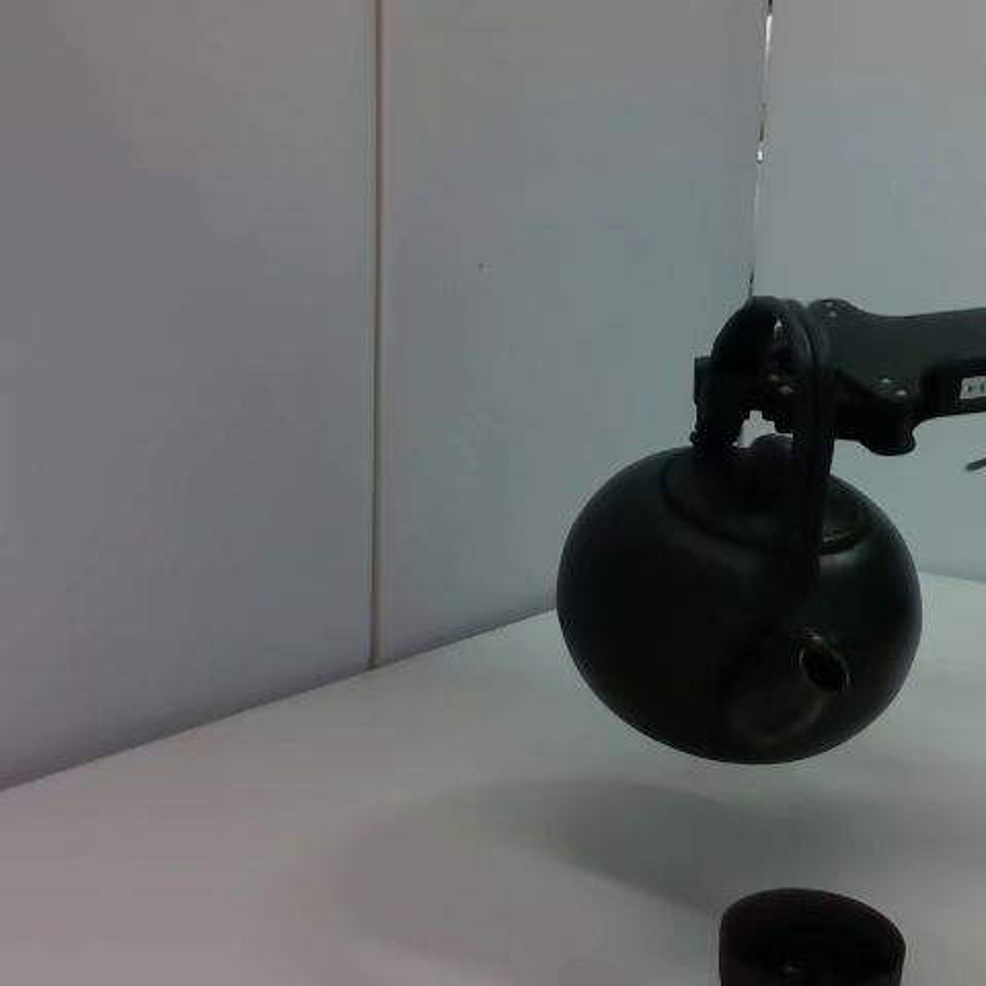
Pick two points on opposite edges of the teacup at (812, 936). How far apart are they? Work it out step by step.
Actual size ~ 5.2 cm
Edges: (719, 936), (902, 936)
Size in the image = 902 - 719 = 183 px
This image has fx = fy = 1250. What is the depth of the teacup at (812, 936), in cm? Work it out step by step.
Depth = focal length * actual size / size in the image = 1250 * 5.2 / 183 = 35.5 cm
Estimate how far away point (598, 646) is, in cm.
39.9
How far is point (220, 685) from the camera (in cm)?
57.5
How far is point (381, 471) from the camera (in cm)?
64.0
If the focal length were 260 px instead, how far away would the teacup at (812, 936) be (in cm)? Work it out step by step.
Depth = focal length * actual size / size in the image = 260 * 5.2 / 183 = 7.4 cm
